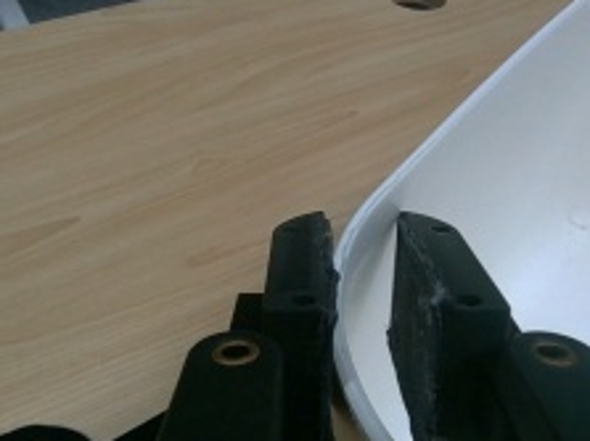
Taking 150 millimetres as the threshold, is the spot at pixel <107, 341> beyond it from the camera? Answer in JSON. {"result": true}
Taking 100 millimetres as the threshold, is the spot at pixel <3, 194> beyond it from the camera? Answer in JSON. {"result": true}
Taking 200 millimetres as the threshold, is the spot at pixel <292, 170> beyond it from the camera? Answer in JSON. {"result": true}
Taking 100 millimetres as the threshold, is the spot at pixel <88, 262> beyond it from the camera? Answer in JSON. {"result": true}
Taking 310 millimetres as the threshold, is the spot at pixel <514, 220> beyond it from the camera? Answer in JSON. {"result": false}
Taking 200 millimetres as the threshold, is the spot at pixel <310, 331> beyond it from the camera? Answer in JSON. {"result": false}
